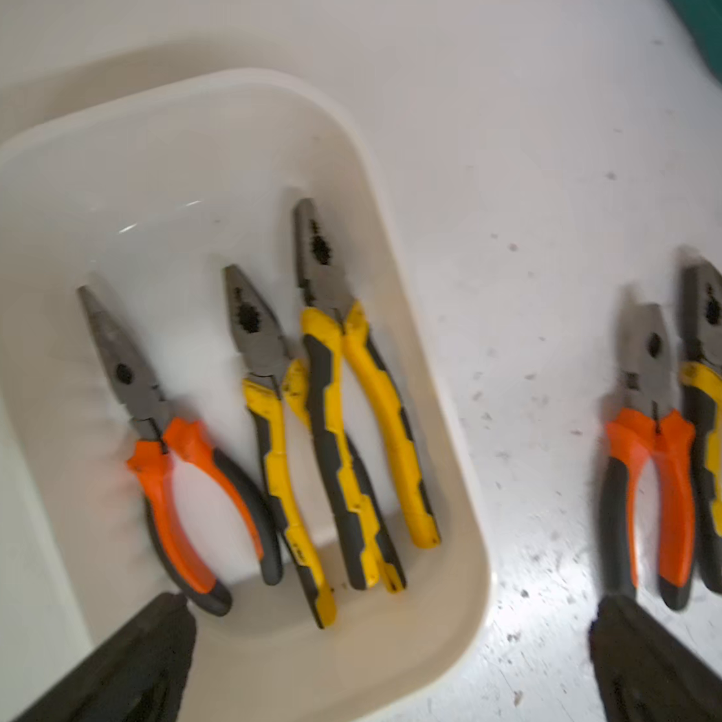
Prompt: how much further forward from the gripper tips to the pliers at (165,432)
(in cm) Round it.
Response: 11

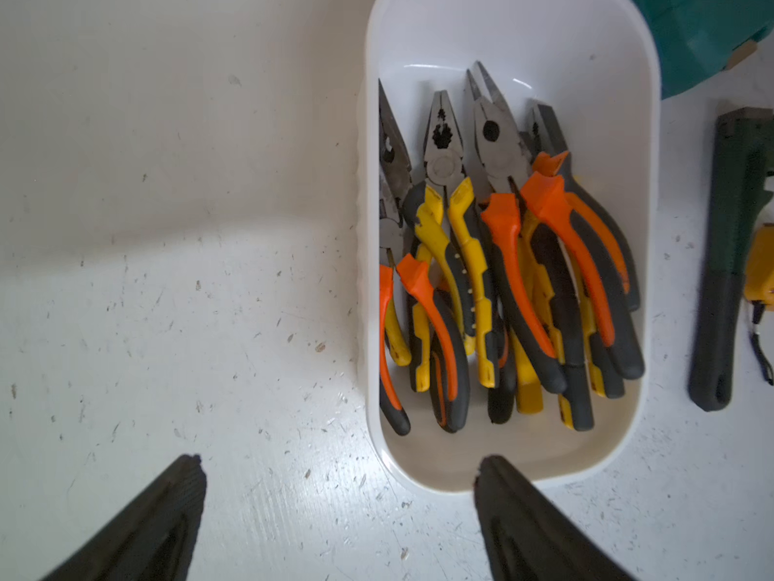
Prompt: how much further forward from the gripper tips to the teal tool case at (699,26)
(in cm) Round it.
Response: 17

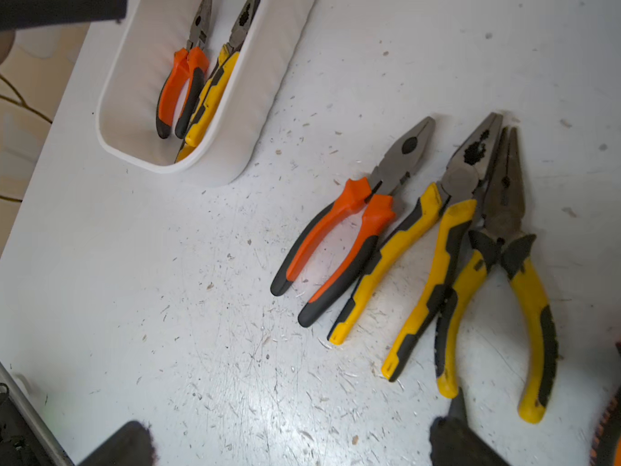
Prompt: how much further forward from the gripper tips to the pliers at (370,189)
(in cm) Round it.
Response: 15

